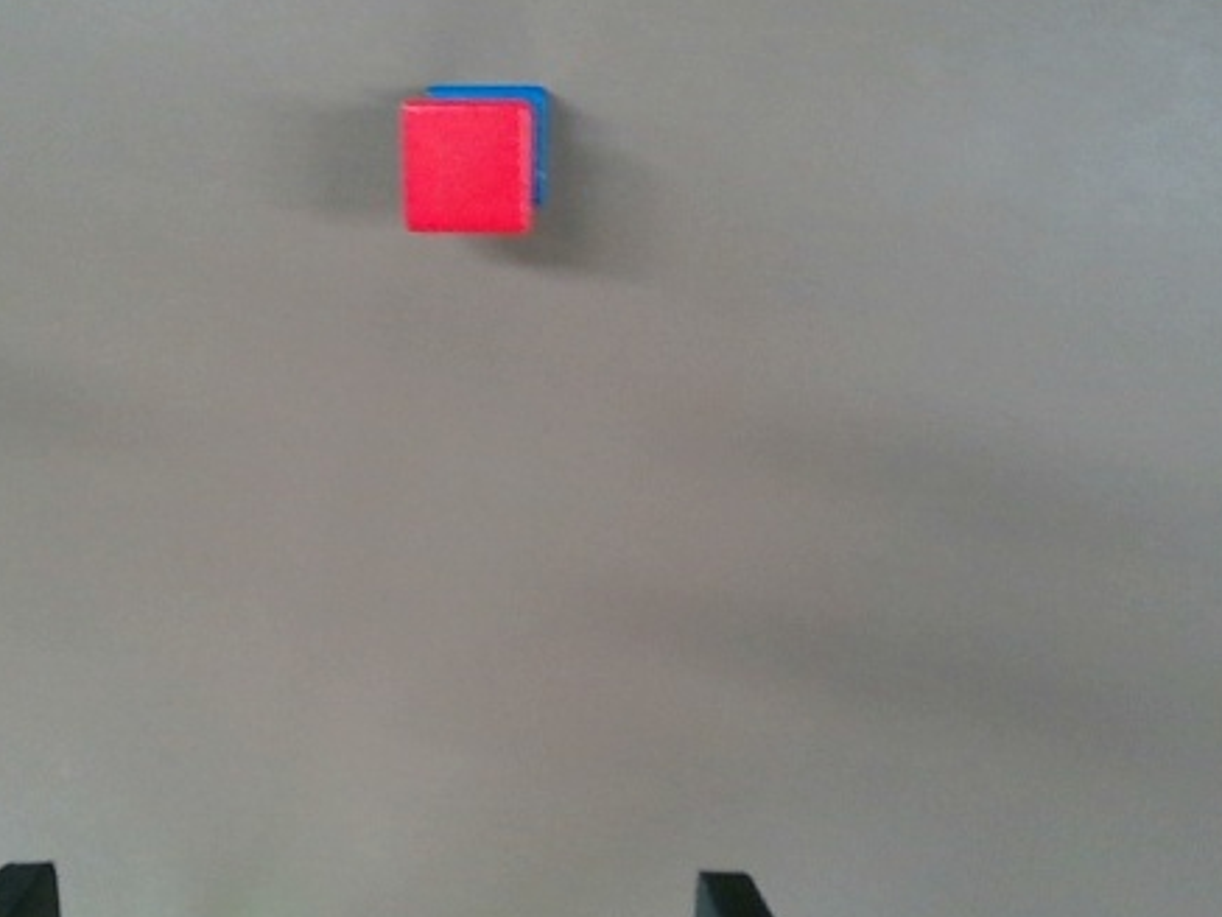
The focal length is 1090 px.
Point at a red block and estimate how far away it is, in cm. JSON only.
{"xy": [468, 149], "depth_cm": 42.0}
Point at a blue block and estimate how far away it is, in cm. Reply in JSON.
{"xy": [499, 93], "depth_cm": 45.6}
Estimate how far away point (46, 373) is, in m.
0.561
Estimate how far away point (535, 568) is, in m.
0.576
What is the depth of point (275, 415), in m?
0.559
